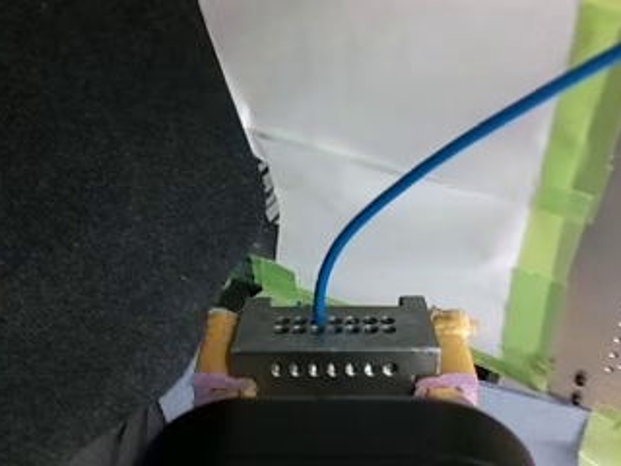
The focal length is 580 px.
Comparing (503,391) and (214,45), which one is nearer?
(214,45)

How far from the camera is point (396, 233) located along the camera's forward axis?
0.537m

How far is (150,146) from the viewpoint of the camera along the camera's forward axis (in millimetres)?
511

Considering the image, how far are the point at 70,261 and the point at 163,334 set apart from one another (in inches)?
3.99

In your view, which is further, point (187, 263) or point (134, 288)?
point (187, 263)

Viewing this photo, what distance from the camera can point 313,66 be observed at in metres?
0.479

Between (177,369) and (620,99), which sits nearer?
(620,99)

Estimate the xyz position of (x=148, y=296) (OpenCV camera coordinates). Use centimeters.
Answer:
(-13.2, 5.2, 48.1)

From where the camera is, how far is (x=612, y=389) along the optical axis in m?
0.502

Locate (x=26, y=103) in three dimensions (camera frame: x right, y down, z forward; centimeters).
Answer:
(-20.2, -9.2, 42.7)

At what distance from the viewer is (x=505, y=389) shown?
567mm

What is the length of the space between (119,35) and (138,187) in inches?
4.78

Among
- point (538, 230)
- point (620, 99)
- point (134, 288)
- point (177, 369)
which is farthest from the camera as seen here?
point (177, 369)

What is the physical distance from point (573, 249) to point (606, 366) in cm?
12.6

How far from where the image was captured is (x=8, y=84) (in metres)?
0.419

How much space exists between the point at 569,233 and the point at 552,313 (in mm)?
87

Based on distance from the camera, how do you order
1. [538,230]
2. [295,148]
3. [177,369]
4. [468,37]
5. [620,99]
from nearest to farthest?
[620,99], [468,37], [538,230], [177,369], [295,148]

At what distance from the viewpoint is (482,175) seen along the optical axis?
444mm

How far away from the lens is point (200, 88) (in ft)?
1.768

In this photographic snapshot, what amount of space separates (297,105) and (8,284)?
10.54 inches

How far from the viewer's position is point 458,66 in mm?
403

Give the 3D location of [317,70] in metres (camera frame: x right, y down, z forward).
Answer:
(0.006, -0.131, 0.478)

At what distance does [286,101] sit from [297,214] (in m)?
0.131
